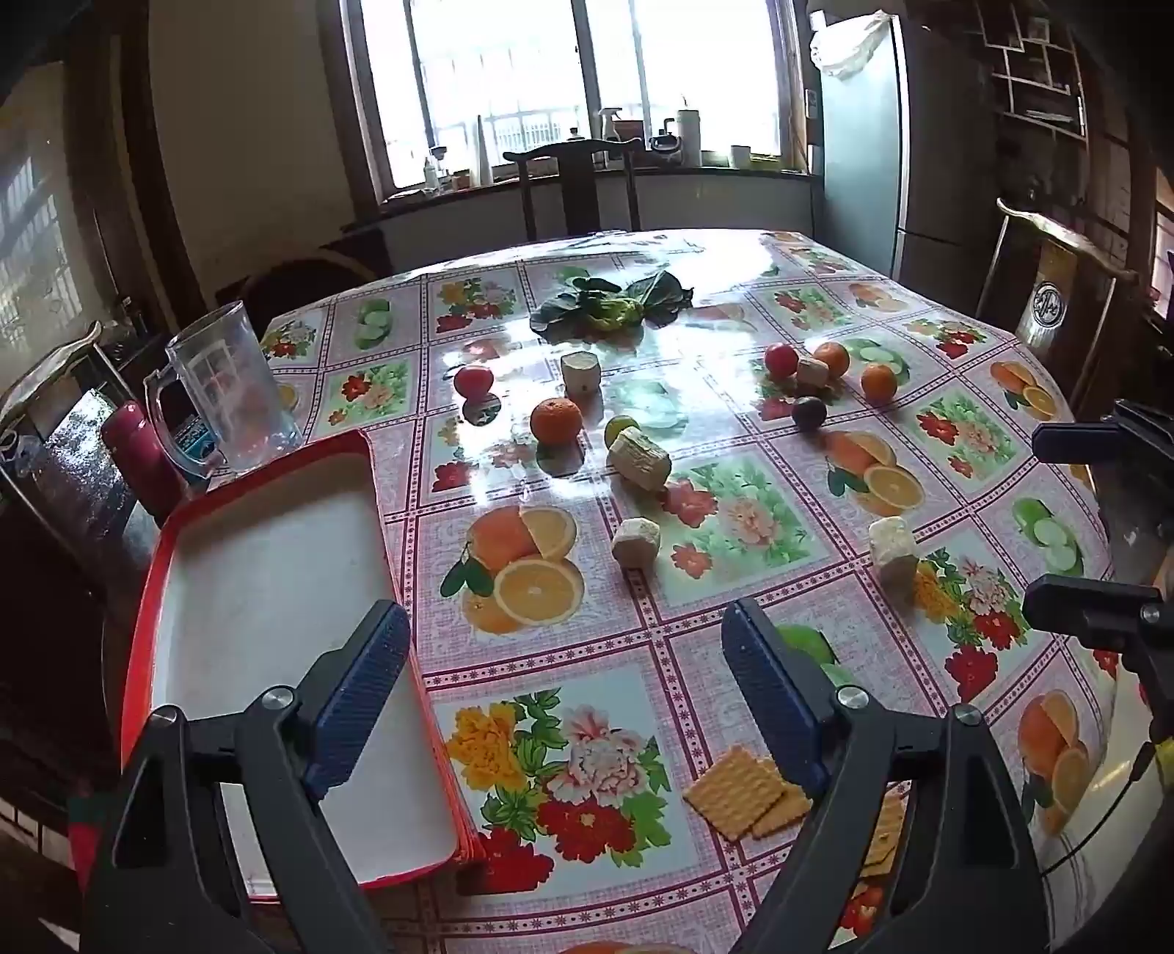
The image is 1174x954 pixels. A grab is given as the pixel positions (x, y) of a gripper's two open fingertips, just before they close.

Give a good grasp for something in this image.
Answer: [[864, 509], [907, 613]]

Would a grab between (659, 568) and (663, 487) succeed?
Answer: No

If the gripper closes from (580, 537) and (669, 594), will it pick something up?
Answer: No

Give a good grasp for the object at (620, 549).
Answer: [[627, 597], [643, 510]]

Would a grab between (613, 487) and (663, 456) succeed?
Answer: Yes

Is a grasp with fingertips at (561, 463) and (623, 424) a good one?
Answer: No

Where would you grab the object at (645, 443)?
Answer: [[595, 444], [696, 495]]

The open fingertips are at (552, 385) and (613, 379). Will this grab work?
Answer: Yes

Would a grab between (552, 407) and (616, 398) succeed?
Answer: No

